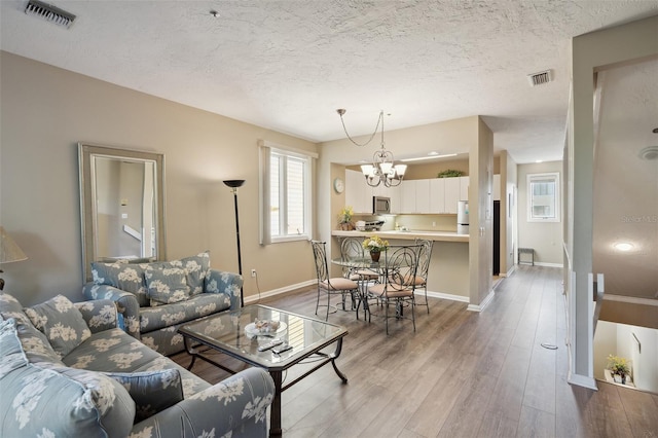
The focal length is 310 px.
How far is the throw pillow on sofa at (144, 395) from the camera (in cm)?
117.2
